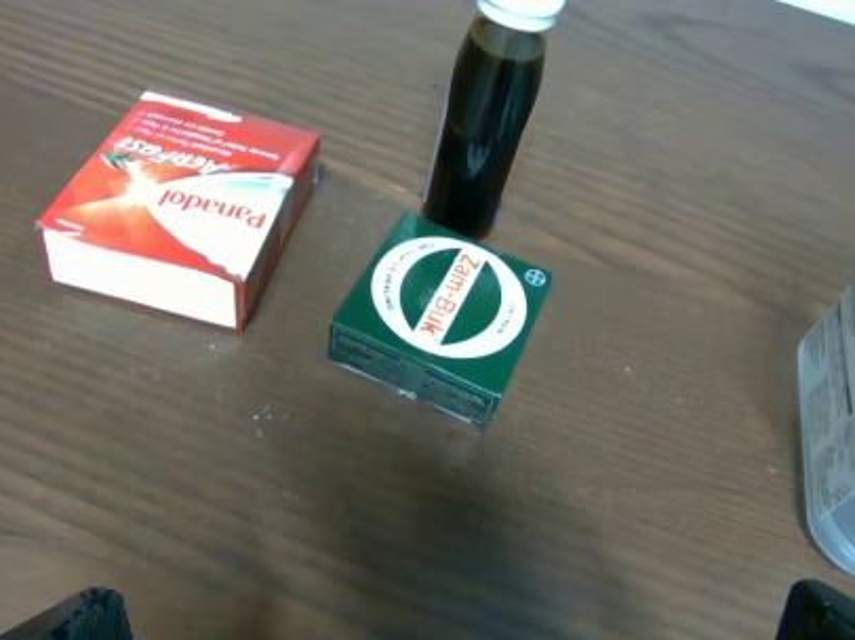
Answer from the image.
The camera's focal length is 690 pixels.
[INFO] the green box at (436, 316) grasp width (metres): 0.061
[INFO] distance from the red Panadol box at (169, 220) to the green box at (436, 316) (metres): 0.097
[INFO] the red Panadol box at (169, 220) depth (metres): 0.234
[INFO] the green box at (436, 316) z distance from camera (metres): 0.236
